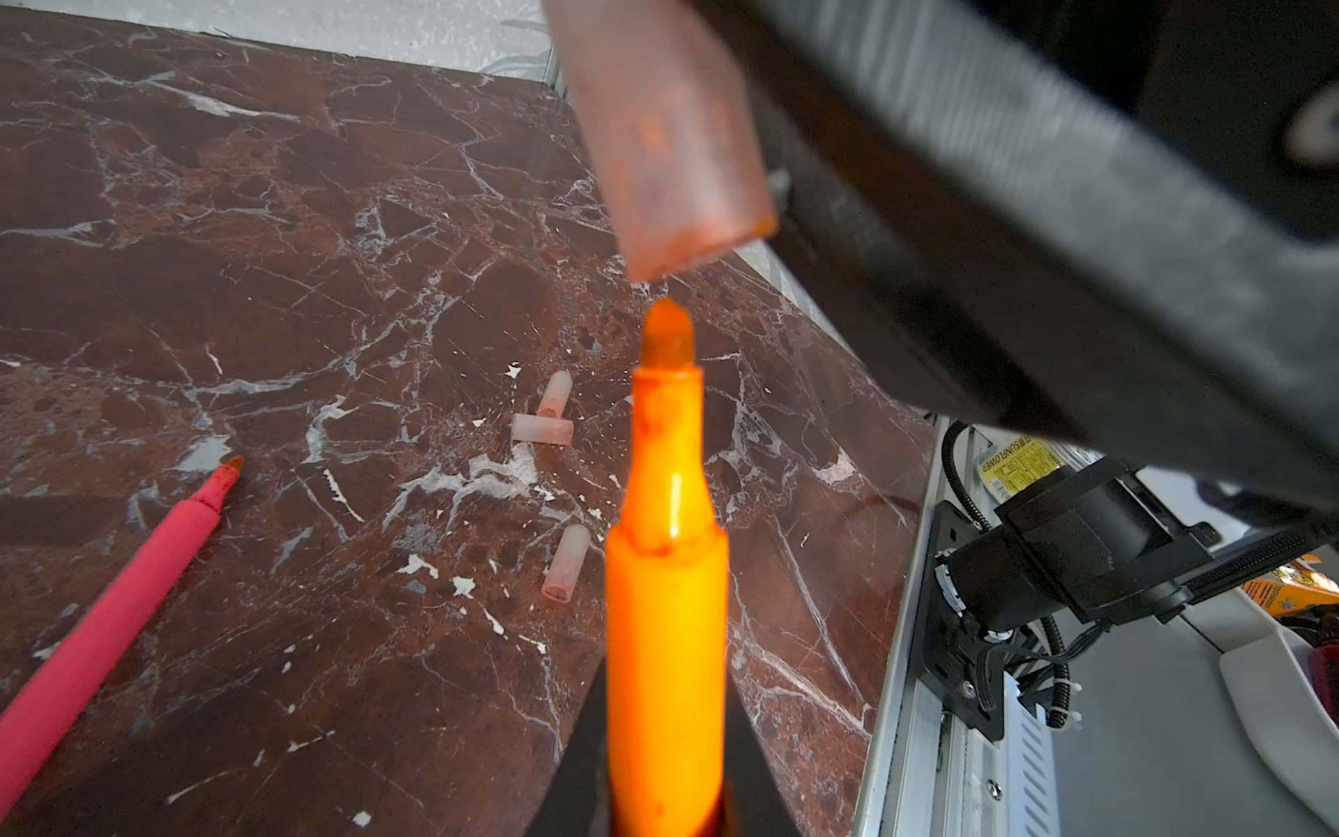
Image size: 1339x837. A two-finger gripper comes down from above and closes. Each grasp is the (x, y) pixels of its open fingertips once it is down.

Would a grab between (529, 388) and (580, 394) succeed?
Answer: Yes

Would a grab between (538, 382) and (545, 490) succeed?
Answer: No

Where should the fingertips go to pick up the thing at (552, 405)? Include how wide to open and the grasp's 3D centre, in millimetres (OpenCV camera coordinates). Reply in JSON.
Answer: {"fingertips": [[545, 367], [546, 459]], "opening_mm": 75, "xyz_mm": [-80, -4, 310]}

